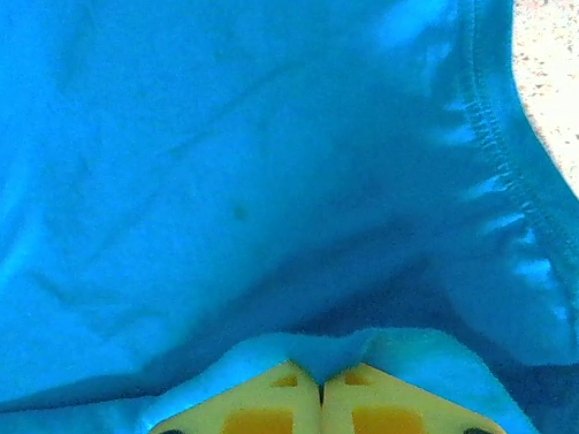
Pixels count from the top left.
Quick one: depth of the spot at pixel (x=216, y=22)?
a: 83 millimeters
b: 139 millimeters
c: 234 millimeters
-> c
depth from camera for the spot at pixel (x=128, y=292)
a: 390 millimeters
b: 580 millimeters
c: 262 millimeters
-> c
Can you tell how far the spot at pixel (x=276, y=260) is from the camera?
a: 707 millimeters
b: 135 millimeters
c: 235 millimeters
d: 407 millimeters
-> c
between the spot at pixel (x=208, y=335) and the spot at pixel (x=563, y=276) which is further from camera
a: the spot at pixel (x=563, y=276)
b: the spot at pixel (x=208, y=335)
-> b
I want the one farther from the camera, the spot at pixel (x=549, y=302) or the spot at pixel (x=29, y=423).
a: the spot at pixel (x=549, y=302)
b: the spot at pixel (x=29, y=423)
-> b
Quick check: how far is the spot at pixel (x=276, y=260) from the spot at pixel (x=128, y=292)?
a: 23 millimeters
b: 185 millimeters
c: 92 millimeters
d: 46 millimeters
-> c
